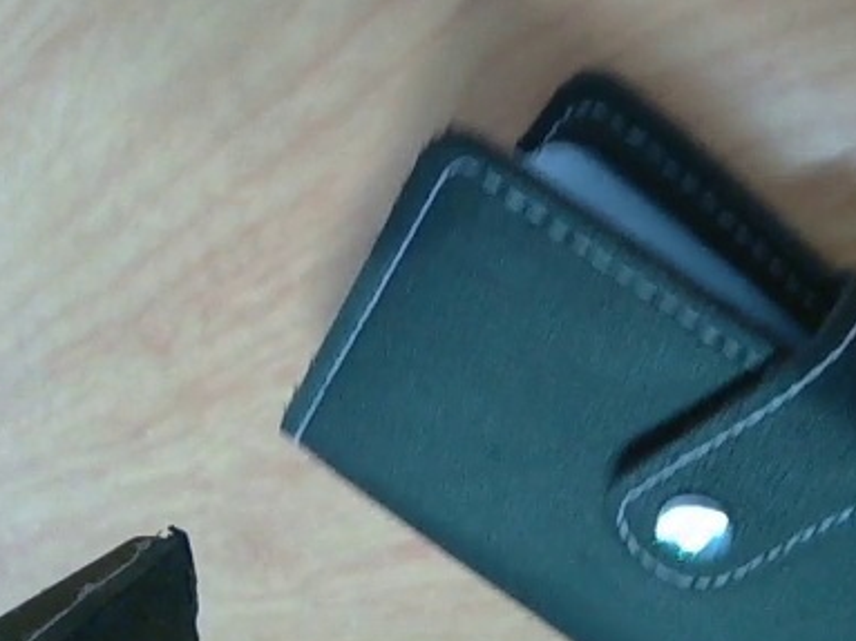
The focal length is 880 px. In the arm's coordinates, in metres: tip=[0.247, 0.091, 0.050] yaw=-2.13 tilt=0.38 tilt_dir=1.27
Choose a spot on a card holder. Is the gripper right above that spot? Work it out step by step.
Card holder: pixel (528, 383)
Where the gripper would land: (605, 462)
Offset right in the image ≈ -0.010 m
Offset up in the image ≈ 0.009 m
Image right, in the arm's axes = (cos(yaw), sin(yaw)) = (cos(-2.13), sin(-2.13)) = (-0.531, -0.848)
Image up, in the arm's axes = (-sin(yaw), cos(yaw)) = (0.848, -0.531)
Move = offset right × image right + offset up × image up = -0.010 × (-0.531, -0.848) + 0.009 × (0.848, -0.531) = (0.013, 0.004) m
New position = tip + move = (0.247, 0.091) + (0.013, 0.004) = (0.260, 0.095) m
Length of the move = √(0.013² + 0.004²) = 0.014 m
Lined up (within 0.02 m)? 0.014 < 0.02, so yes
